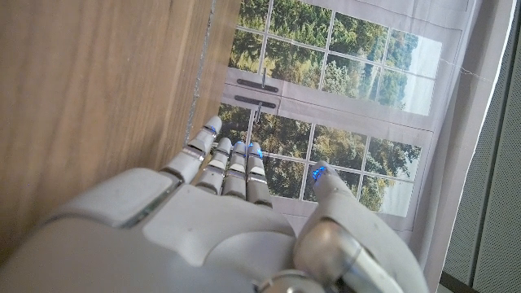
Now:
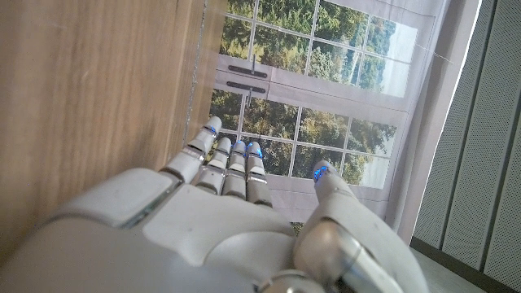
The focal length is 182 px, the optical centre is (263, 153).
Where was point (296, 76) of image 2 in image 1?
[309, 91]
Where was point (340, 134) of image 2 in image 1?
[357, 154]
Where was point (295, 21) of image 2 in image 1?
[308, 34]
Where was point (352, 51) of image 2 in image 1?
[371, 66]
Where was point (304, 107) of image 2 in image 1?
[317, 123]
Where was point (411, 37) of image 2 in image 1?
[435, 51]
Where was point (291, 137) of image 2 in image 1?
[303, 156]
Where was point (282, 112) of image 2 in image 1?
[294, 129]
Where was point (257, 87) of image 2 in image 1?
[267, 102]
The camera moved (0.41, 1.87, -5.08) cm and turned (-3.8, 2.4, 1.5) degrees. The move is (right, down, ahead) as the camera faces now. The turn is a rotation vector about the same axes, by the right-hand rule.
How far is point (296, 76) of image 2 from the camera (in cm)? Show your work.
Same point in image 1: (309, 91)
Lens distortion: small, but non-square pixels can throw off triangulation
Depth by eye ≈ 61.6 cm
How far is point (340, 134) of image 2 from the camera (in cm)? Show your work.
Same point in image 1: (357, 154)
Lens distortion: small
Without the rotation = (357, 154) rotated by (3.8, -2.4, -1.5) degrees = (348, 140)
Shift in x = 348 - 340 = 8 px, too small to triangulate
Depth by eye ≈ 66.7 cm
